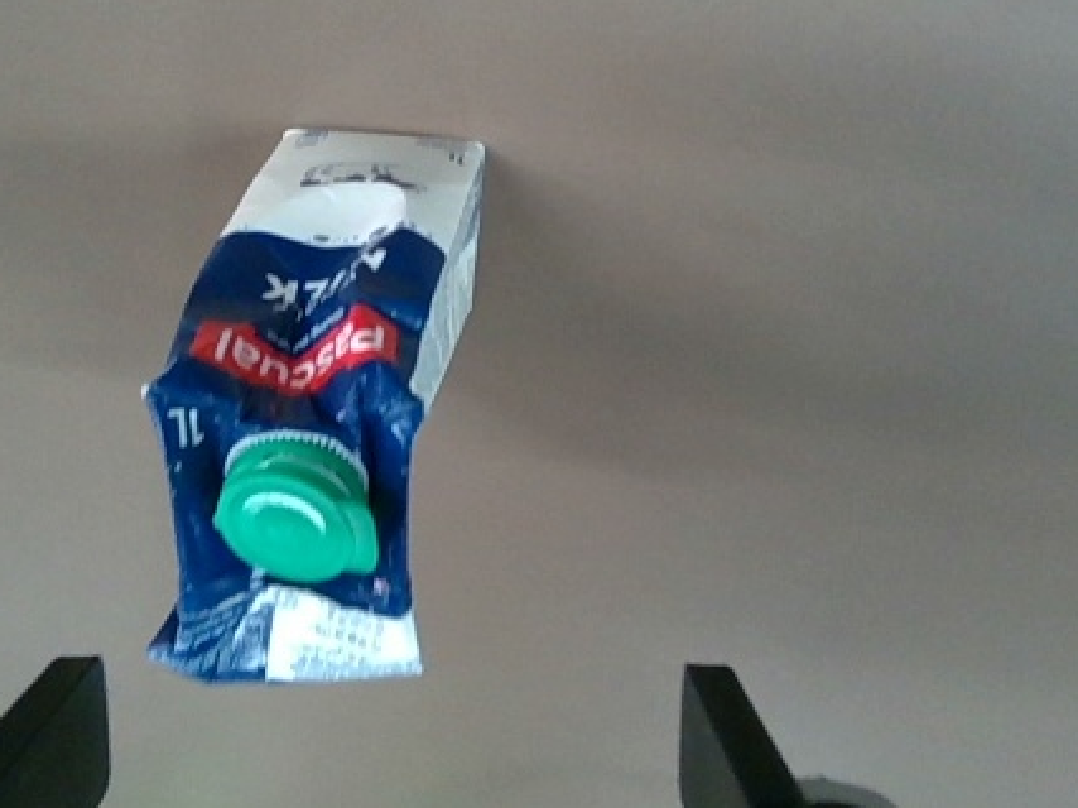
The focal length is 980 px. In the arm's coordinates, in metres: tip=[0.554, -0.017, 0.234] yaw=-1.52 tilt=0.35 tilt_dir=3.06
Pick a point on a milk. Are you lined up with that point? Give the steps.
Milk: pixel (324, 455)
Going straight down, the gripper lands at: (446, 341)
Offset right in the image: about -0.020 m
Offset up in the image: about 0.015 m (measured in the arm's xy plane; from this camera angle, the point appears below the landing spot)
Image right, in the arm's axes = (cos(yaw), sin(yaw)) = (cos(-1.52), sin(-1.52)) = (0.051, -0.999)
Image up, in the arm's axes = (-sin(yaw), cos(yaw)) = (0.999, 0.051)
Move = offset right * image right + offset up * image up = -0.020 * (0.051, -0.999) + 0.015 * (0.999, 0.051) = (0.014, 0.021) m
Goal = tip + move = (0.554, -0.017) + (0.014, 0.021) = (0.568, 0.004) m
Length of the move = sqrt(0.014^2 + 0.021^2) = 0.025 m
Lined up (within 0.02 m)? 0.025 >= 0.02, so no
